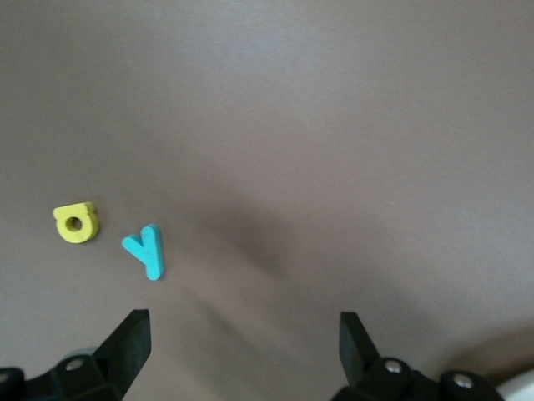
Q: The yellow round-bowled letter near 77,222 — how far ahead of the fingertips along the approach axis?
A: 5.4 centimetres
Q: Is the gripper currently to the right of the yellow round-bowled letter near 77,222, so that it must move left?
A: yes
